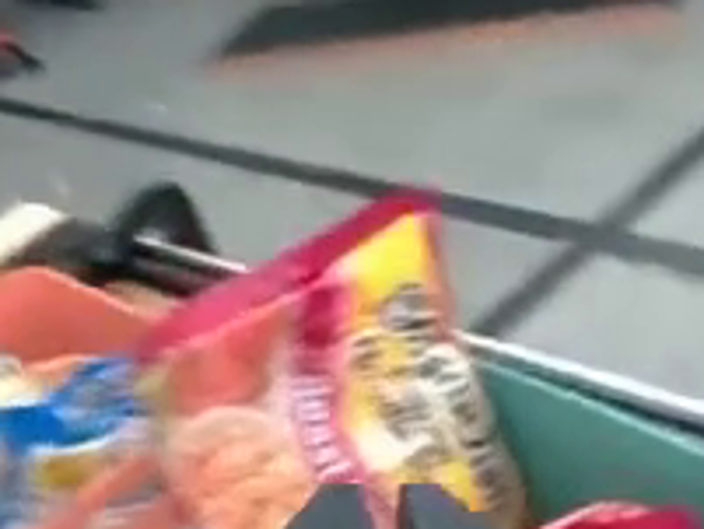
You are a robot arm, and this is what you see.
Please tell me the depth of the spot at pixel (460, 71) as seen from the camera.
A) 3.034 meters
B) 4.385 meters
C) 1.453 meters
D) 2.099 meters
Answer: A)
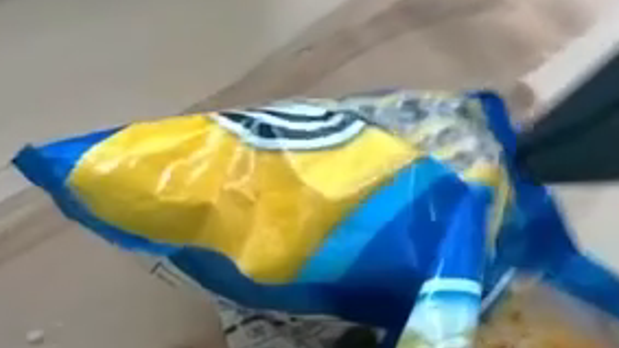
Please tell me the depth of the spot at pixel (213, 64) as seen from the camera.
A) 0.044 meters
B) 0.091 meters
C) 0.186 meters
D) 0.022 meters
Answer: C)
